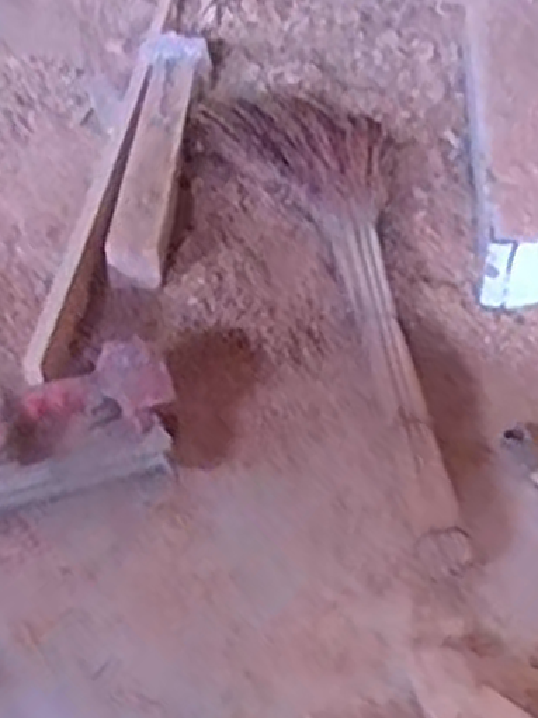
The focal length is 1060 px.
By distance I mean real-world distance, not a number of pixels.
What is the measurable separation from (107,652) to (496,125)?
0.798 meters

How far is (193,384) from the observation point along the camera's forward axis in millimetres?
1082

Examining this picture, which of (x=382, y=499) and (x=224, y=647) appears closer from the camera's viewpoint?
(x=224, y=647)

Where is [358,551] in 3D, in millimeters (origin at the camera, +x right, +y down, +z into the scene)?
(79, 169, 927)

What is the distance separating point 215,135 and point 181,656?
0.784 m

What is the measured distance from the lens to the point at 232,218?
1314mm

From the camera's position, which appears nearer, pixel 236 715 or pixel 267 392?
pixel 236 715

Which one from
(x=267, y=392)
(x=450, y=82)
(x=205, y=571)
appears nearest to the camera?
(x=205, y=571)

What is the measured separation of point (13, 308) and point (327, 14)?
78.6cm

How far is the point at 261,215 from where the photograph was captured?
1.310m

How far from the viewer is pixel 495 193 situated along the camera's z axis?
3.886ft

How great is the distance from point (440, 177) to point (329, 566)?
63.0 cm

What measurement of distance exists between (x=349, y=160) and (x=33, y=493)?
1.921 feet

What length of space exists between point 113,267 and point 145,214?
7.9cm

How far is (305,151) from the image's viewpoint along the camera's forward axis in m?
1.346

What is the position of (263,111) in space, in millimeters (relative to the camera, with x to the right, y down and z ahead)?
(-8, -324, 1425)

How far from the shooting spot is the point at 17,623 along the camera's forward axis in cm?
87.6

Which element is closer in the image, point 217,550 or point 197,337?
point 217,550

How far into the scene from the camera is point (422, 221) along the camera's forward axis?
1.311 meters

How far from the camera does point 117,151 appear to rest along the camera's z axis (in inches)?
53.60

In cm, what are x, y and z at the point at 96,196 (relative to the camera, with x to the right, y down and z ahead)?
(-21.4, -20.0, 131.8)

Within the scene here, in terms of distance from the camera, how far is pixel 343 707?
826 mm

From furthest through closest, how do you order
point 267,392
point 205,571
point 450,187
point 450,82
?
point 450,82
point 450,187
point 267,392
point 205,571
